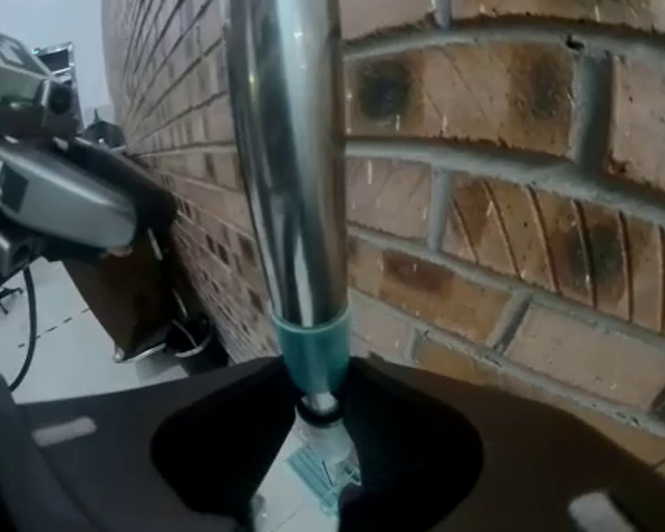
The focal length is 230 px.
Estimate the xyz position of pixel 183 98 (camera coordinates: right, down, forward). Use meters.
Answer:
(-0.252, -0.280, 0.293)

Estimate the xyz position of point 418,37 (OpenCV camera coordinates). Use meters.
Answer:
(0.045, -0.114, 0.083)

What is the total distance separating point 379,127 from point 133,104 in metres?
1.184

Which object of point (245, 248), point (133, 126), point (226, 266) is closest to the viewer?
point (245, 248)

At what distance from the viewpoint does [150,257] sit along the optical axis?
909mm

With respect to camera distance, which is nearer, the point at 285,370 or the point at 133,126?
the point at 285,370

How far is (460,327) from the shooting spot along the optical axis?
0.150 meters

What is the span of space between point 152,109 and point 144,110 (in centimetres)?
16.4

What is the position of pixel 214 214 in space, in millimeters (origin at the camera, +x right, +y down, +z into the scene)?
(-217, -93, 392)

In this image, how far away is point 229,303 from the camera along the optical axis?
1.997 feet

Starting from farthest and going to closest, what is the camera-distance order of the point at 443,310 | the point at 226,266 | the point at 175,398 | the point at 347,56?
the point at 226,266
the point at 443,310
the point at 347,56
the point at 175,398

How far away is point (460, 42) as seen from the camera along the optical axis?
7.3 cm

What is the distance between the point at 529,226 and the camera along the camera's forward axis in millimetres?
96

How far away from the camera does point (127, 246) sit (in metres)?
0.089

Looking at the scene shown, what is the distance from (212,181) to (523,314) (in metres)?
0.410

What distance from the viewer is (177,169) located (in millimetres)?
467

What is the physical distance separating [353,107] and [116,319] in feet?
3.980

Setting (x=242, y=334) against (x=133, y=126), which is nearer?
(x=242, y=334)

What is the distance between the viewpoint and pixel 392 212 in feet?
0.487

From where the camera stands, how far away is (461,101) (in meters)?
0.089

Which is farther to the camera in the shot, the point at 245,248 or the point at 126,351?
the point at 126,351

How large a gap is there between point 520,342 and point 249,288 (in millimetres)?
402

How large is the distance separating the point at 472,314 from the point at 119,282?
1.169 metres
